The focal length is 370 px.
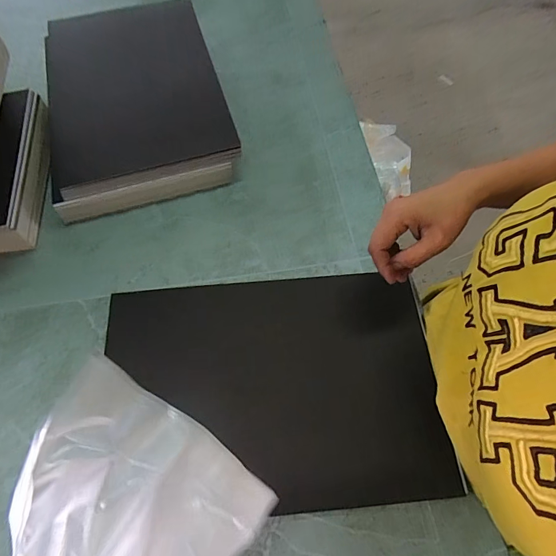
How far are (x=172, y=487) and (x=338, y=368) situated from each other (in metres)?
0.235

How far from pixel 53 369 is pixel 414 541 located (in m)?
0.442

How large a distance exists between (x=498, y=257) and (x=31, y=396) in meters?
0.498

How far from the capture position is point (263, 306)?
451 mm

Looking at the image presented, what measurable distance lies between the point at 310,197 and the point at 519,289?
0.357m

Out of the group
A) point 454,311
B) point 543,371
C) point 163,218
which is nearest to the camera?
point 543,371

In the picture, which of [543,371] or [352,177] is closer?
[543,371]

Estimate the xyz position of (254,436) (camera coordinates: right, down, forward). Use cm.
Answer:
(-2.5, 16.7, 38.4)

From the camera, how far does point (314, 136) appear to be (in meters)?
0.609

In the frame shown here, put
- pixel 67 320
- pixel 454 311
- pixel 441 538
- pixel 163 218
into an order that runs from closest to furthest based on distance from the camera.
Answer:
pixel 454 311 → pixel 441 538 → pixel 67 320 → pixel 163 218

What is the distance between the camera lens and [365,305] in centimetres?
45.1

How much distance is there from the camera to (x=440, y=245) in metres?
0.334

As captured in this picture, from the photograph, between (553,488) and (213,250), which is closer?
(553,488)

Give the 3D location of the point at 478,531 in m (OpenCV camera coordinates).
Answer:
(0.201, 0.255, 0.367)

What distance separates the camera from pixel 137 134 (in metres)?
0.821

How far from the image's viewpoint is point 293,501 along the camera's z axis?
0.354 meters

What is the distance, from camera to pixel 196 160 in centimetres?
50.7

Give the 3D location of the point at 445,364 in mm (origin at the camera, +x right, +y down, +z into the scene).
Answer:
(150, 78, 328)

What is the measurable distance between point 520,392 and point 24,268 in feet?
1.891

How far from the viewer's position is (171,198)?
54.6 cm

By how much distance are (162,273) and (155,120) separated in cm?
46.7

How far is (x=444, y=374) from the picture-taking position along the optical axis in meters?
0.330
